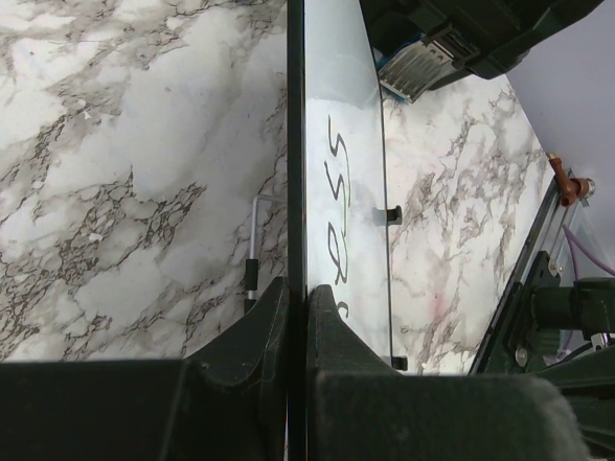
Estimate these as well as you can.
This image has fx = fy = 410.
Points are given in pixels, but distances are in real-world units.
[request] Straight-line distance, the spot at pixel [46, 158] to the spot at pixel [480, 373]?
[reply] approx. 51.0cm
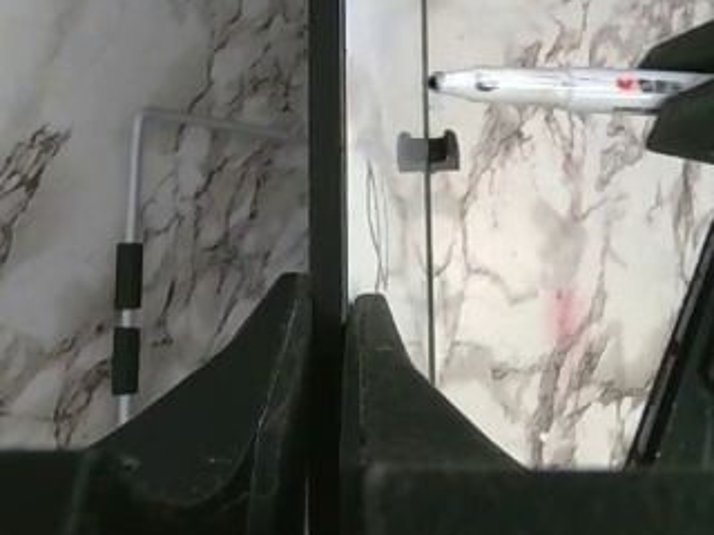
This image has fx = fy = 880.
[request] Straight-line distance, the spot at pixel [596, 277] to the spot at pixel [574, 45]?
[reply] approx. 14.9cm
